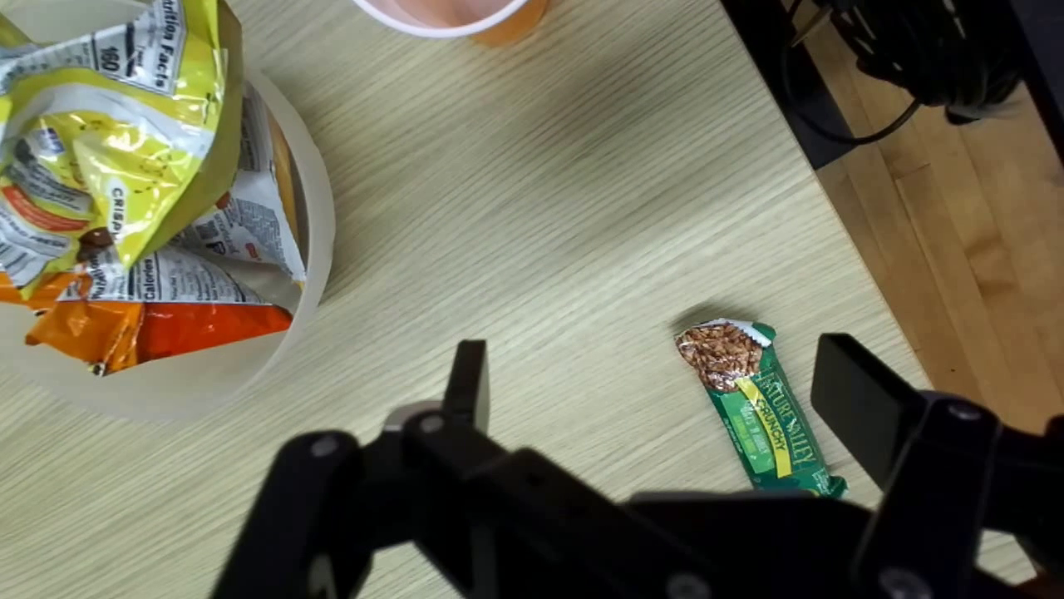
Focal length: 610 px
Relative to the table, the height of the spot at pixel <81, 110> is 12.4 centimeters.
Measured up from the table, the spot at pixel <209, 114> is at 12.5 centimeters.
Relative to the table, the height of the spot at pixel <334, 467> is 26.3 centimeters.
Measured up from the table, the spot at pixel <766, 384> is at 2.4 centimeters.
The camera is 34.9 centimeters above the table.
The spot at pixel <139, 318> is 10.0 centimeters above the table.
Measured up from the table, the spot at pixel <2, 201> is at 13.7 centimeters.
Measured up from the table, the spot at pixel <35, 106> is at 13.7 centimeters.
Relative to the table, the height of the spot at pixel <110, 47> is 13.6 centimeters.
